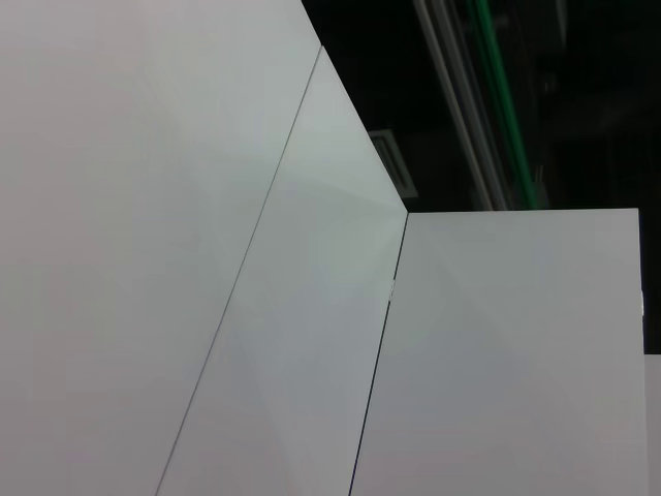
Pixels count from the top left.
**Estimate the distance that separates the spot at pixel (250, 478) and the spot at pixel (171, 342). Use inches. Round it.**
8 in.

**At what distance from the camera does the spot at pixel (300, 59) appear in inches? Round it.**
33 in.

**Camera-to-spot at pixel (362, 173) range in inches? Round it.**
39 in.

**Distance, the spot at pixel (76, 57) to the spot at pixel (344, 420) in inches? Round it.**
24 in.

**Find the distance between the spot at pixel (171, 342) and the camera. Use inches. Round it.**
23 in.

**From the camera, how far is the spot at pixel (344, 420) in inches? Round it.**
35 in.

